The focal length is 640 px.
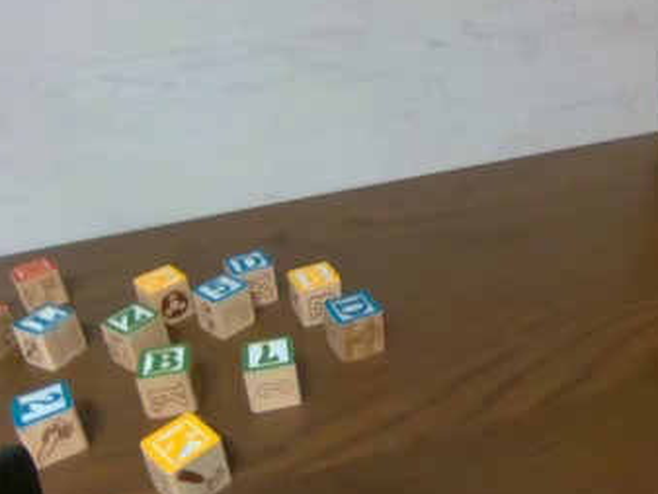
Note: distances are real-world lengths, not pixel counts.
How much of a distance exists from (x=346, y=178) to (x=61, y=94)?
0.887 feet

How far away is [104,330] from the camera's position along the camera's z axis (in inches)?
16.23

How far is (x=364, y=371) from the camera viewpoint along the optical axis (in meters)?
0.389

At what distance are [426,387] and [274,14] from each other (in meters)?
0.364

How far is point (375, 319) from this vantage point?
39.2 centimetres

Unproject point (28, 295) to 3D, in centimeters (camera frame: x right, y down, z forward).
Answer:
(-22.6, 3.7, 48.3)

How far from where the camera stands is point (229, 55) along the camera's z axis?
1.873ft

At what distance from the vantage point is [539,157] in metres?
0.685

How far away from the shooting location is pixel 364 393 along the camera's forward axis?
1.214 feet

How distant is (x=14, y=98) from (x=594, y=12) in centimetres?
56.0

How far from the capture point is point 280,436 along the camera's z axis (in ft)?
1.133

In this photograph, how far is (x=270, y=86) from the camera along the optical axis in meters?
0.591

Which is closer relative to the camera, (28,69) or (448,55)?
(28,69)

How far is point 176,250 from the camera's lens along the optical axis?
0.564 m

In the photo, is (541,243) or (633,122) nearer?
(541,243)

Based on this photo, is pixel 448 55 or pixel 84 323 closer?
pixel 84 323

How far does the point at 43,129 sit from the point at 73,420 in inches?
12.08

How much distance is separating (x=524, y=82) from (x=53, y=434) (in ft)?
1.795

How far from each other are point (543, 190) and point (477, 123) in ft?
0.345

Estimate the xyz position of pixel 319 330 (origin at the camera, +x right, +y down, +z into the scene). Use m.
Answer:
(-0.006, 0.058, 0.433)

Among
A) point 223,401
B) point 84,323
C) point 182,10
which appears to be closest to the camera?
point 223,401

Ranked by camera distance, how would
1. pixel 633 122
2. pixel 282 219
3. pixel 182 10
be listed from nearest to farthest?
1. pixel 182 10
2. pixel 282 219
3. pixel 633 122

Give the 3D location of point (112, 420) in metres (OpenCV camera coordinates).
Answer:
(-0.127, 0.103, 0.372)
